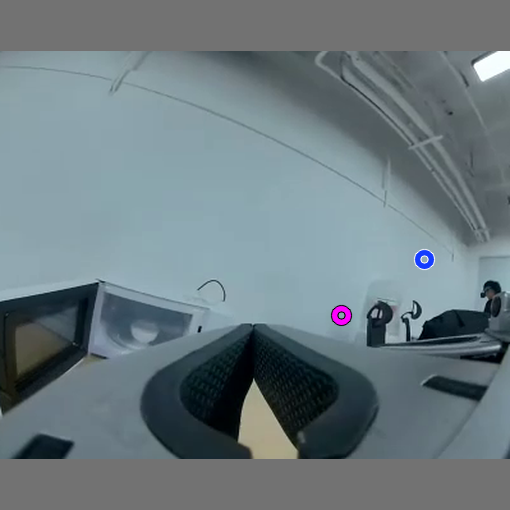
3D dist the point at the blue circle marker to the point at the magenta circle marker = 1811 mm
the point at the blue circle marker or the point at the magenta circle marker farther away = the point at the blue circle marker
